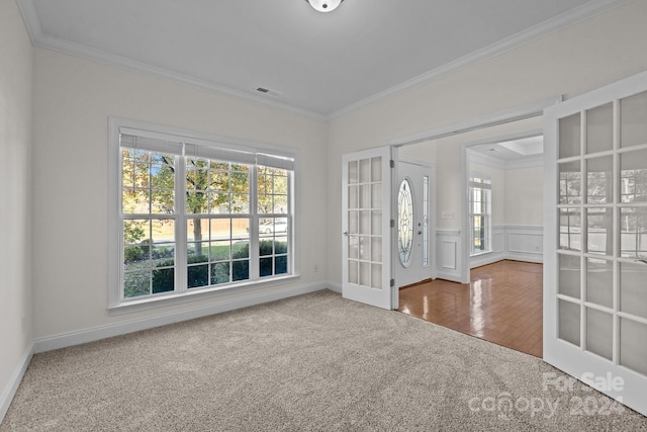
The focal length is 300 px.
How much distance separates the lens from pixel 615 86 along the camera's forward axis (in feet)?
6.68

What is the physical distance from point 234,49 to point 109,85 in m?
1.35

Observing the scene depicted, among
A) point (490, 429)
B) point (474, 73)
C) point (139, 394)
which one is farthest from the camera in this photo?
point (474, 73)

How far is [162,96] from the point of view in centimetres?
344

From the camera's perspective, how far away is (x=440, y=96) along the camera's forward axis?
11.4 feet

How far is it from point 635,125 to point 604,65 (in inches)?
26.4

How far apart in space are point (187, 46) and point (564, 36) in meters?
3.37

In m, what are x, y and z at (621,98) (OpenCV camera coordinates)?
(2.00, -0.79, 2.03)

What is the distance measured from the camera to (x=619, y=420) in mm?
1834

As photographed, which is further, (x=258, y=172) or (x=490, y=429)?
(x=258, y=172)

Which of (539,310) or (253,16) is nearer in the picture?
(253,16)

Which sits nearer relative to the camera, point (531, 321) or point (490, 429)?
point (490, 429)

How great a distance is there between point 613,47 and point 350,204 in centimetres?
310

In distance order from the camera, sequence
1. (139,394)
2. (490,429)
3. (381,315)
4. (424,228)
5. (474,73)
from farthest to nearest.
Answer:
(424,228), (381,315), (474,73), (139,394), (490,429)

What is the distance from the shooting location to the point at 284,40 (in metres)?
2.86

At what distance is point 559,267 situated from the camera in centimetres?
244

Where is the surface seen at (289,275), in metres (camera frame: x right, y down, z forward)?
(-0.52, 0.91, 4.59)

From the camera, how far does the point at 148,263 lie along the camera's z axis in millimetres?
3420

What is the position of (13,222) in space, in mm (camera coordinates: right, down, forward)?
(-2242, 44, 2178)

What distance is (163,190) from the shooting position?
3521 millimetres

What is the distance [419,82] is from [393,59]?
60 centimetres

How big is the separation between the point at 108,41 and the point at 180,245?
2153 millimetres

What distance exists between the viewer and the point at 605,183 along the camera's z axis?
7.07ft
